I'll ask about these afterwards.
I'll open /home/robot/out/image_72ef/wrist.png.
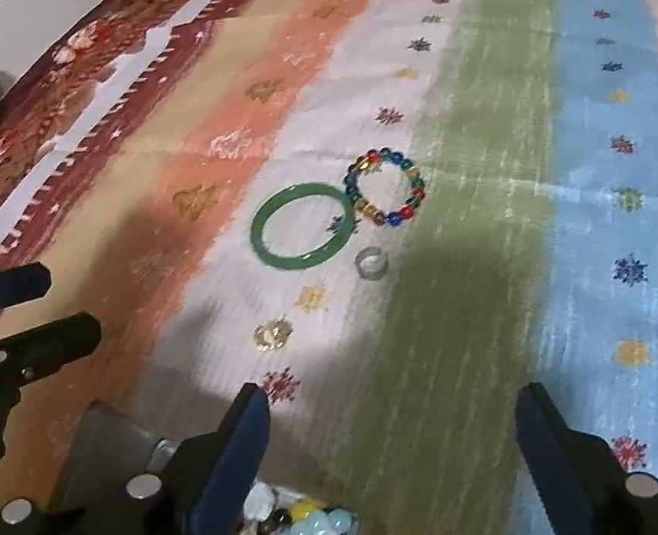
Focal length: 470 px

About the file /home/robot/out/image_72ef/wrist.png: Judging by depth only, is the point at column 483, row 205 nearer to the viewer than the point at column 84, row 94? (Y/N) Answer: Y.
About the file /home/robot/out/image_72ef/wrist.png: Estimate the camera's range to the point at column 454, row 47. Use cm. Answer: About 42 centimeters.
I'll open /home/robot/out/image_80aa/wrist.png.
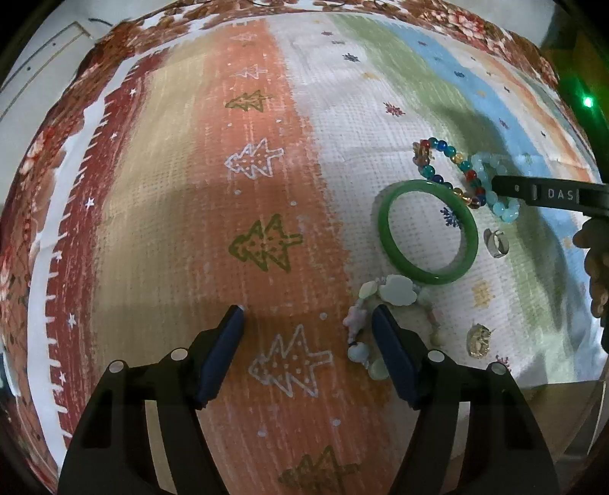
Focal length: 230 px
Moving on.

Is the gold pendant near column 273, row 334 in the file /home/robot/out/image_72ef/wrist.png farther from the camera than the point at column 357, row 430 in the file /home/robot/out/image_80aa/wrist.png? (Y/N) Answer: Y.
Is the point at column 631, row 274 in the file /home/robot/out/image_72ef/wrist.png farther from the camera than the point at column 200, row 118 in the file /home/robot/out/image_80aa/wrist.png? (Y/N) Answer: Y.
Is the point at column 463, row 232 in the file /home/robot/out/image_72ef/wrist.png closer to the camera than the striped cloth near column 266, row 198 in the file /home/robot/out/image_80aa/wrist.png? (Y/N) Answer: N.
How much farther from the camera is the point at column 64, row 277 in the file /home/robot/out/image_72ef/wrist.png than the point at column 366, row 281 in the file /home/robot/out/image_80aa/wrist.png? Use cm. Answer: 23 centimeters.
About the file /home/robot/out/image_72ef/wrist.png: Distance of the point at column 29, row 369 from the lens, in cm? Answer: About 14 centimeters.
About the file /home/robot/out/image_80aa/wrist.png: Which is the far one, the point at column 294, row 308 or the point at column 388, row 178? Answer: The point at column 388, row 178.
